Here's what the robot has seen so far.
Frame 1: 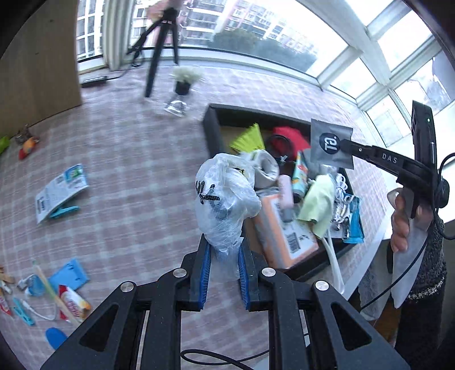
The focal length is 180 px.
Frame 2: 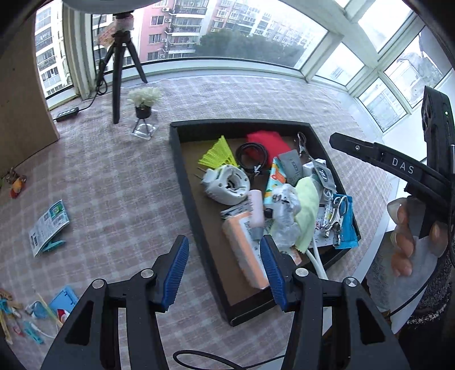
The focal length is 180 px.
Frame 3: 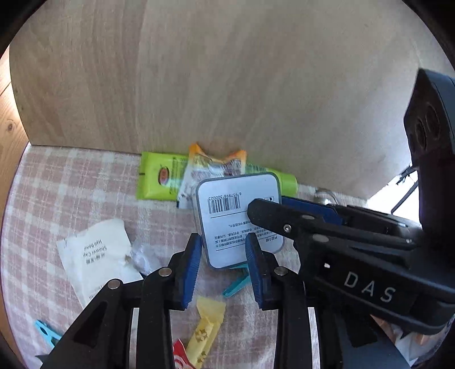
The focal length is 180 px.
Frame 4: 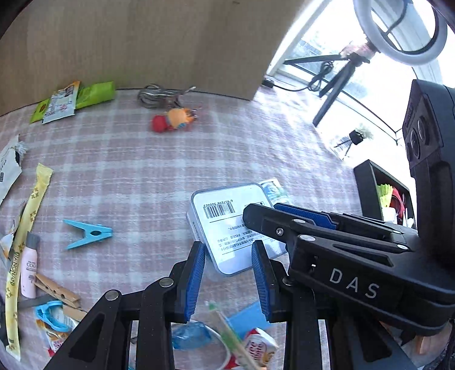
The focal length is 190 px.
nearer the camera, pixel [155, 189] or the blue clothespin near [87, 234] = blue clothespin near [87, 234]
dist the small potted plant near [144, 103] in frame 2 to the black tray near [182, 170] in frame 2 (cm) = 13.2
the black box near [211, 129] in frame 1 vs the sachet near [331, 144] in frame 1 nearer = sachet
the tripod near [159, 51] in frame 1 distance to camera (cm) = 22.6
